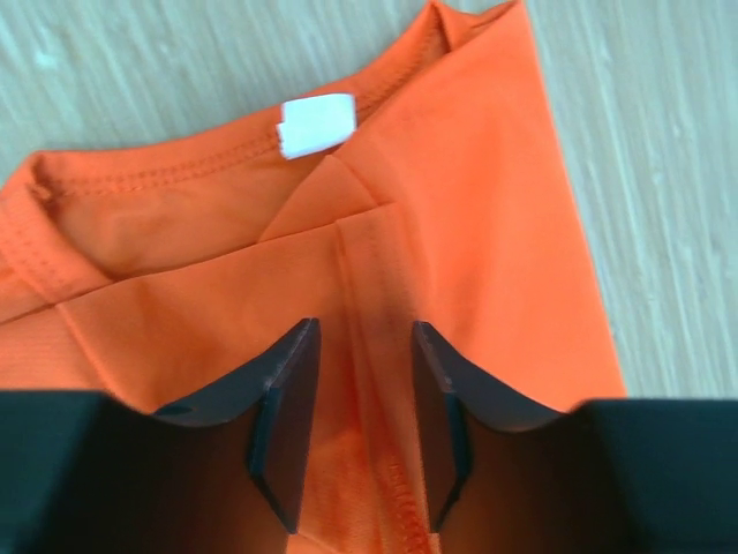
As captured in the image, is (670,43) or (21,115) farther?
(670,43)

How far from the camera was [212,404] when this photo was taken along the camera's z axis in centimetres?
7.7

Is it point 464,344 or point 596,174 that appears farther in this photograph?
point 596,174

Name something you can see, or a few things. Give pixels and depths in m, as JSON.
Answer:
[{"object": "white tag", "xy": [317, 125], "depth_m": 0.151}]

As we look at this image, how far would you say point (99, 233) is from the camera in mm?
133

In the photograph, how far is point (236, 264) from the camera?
0.14m

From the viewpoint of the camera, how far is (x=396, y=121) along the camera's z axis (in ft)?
0.53

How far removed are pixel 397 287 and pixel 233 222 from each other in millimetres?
59

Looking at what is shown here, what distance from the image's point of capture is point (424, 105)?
164mm

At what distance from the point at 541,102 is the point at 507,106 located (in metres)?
0.02

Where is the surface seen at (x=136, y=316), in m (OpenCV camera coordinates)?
(-0.066, 0.011, 0.126)

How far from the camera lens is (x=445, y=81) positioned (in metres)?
0.17

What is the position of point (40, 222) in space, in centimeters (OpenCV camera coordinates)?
(-8.9, -1.5, 12.1)

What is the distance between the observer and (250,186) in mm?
152

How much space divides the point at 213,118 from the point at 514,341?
0.477 ft

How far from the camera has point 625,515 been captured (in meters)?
0.03

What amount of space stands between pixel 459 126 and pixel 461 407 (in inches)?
4.95

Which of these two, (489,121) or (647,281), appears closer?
(489,121)
